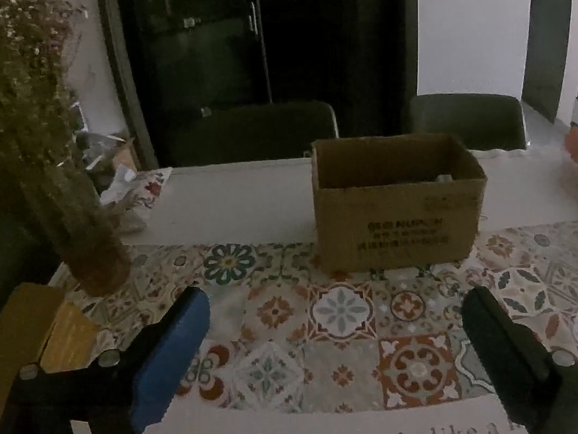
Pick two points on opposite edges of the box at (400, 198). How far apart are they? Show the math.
Physical span ≈ 20.8 cm
Opposite edges: (396, 136), (405, 266)
Span in pixels = √((405 − 396)² + (266 − 136)²) = 130 px
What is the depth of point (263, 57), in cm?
151.2
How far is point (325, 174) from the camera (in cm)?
55.5
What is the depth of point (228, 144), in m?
0.808
